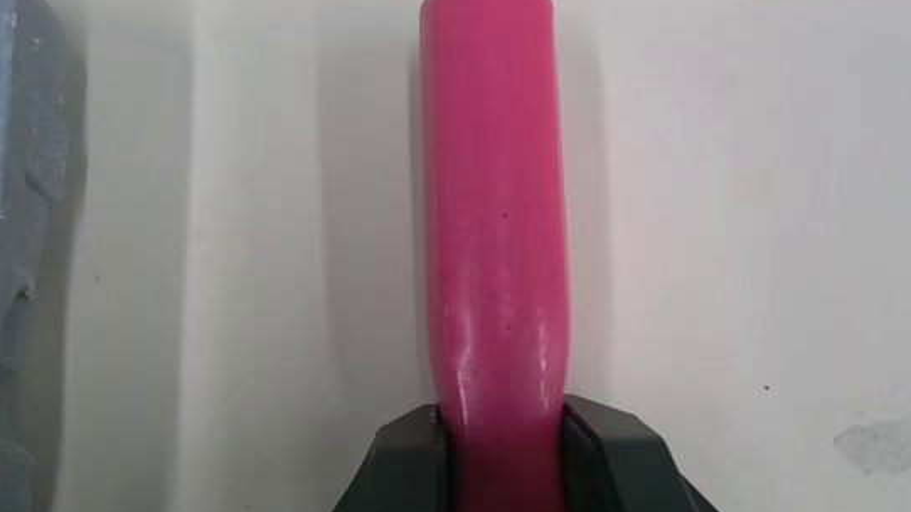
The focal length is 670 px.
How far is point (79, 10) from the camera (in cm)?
11.8
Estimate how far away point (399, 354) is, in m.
0.104
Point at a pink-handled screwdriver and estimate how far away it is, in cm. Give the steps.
Pixel: (499, 288)
Edges: (433, 365), (566, 360)
Span in the image = sqrt((566 - 433)^2 + (365 - 360)^2) = 133 px
Actual span: about 1.8 cm
Depth = focal length * actual span / span in the image = 670 * 1.8 / 133 = 9.1 cm
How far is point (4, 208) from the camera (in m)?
0.092
